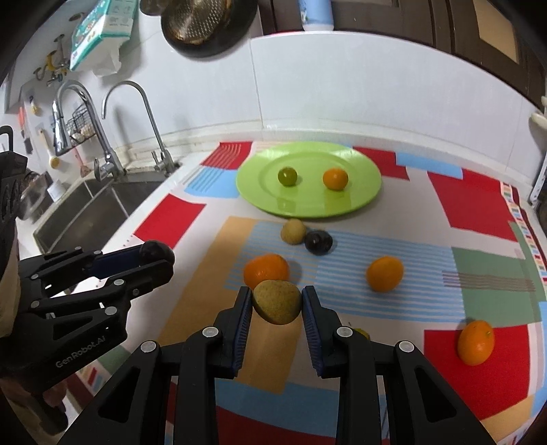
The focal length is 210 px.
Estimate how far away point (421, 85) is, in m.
0.233
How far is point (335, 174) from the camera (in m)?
0.264
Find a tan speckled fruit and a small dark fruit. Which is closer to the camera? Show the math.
Tan speckled fruit: at (276, 300), depth ≈ 10.6 cm
Small dark fruit: at (318, 241), depth ≈ 20.1 cm
Compare the depths: 10.6 < 20.1
Answer: tan speckled fruit
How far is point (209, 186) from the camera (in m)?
0.337
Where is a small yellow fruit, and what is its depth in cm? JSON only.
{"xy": [384, 274], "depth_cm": 16.0}
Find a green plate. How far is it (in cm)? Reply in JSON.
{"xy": [308, 198], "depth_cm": 27.3}
